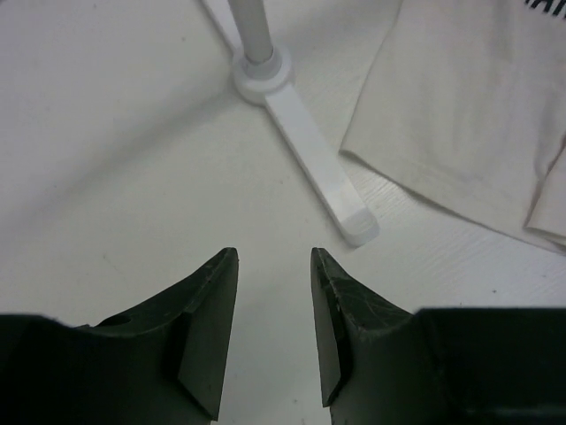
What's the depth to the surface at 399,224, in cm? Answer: Somewhere near 31.5 centimetres.
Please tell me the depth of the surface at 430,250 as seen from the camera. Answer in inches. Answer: The camera is 12.2 inches from the surface at 430,250.
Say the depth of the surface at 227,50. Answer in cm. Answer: About 34.7 centimetres from the camera.
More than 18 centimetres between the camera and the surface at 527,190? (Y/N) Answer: Y
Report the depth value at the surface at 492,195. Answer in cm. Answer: Approximately 30.5 centimetres.
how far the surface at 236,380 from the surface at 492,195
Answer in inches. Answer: About 11.4 inches apart.
